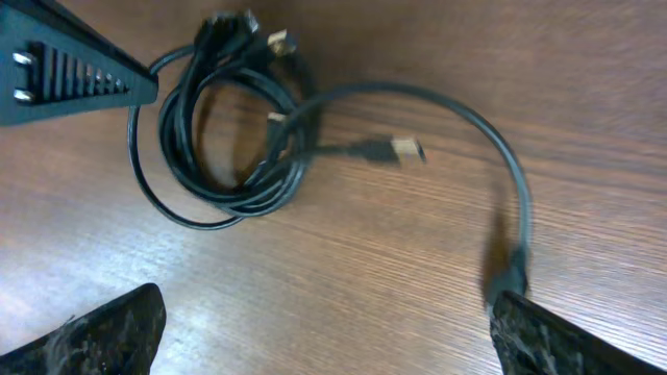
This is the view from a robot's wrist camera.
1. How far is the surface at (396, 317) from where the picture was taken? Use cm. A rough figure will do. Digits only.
23
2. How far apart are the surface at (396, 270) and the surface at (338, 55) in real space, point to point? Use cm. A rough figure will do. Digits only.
15
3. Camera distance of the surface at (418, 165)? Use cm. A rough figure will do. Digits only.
22
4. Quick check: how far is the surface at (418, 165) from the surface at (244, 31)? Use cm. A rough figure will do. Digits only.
16
